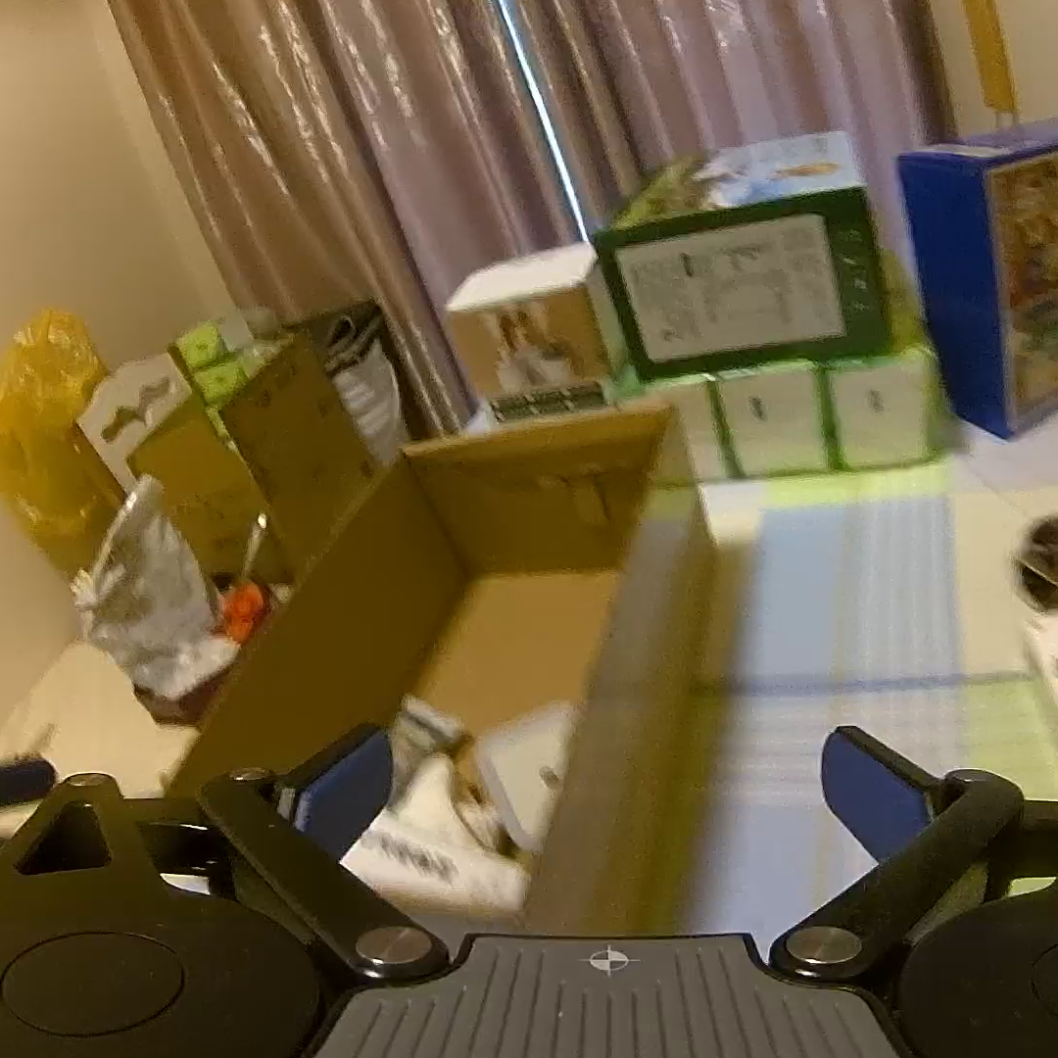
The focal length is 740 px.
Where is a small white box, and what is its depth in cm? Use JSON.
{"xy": [769, 404], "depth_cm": 55.7}
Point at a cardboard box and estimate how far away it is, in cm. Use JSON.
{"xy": [743, 258], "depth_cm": 49.2}
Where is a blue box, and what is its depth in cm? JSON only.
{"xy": [1036, 227], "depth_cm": 45.0}
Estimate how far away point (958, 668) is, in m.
0.398
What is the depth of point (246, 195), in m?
1.662
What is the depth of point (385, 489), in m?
0.522
